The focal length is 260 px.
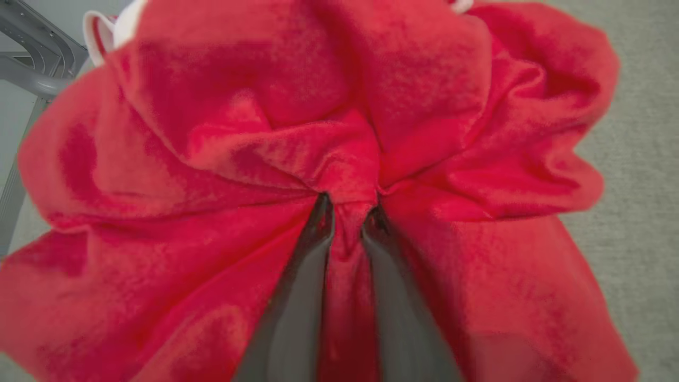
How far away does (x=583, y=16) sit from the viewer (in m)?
0.117

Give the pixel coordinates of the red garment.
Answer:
[424, 106]

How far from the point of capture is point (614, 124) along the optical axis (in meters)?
0.098

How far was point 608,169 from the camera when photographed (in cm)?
9.3
